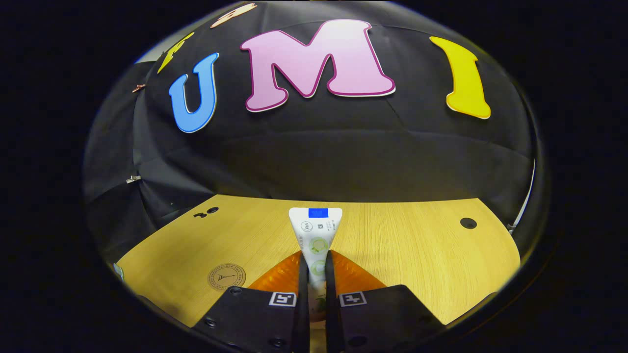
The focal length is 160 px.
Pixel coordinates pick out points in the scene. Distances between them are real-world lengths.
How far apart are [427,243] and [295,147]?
407mm

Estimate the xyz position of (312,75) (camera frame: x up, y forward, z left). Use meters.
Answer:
(0.267, 0.275, 0.004)

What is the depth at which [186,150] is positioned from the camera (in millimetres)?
502

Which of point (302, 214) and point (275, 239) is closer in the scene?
point (302, 214)

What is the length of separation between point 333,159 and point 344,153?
32 mm

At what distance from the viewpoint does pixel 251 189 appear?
1.830 feet

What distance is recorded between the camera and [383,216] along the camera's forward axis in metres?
0.366

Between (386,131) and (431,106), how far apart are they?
0.464 ft

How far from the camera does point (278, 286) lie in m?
0.076

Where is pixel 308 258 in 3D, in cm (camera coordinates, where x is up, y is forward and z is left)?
(-7.2, 11.5, 0.5)

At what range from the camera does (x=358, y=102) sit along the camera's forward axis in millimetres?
294

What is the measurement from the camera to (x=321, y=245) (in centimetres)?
12.5

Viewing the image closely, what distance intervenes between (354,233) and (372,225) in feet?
0.170

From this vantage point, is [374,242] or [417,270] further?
[374,242]

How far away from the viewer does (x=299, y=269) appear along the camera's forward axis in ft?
0.330

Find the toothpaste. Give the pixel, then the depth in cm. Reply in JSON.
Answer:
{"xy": [316, 235], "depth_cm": 13.2}

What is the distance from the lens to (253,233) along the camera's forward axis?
374mm

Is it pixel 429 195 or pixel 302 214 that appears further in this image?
pixel 429 195
